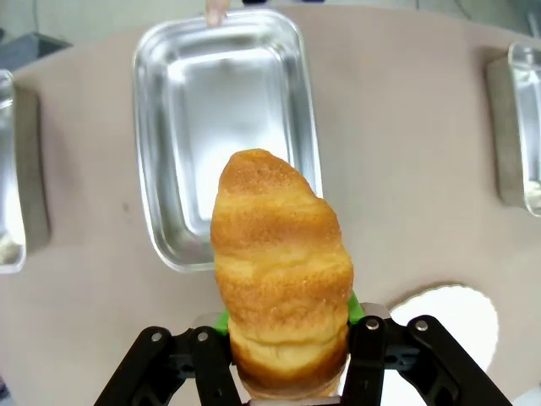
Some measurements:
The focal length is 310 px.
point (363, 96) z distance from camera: 26.3 cm
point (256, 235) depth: 10.1 cm
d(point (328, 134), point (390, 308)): 18.8 cm
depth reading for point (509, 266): 29.9 cm
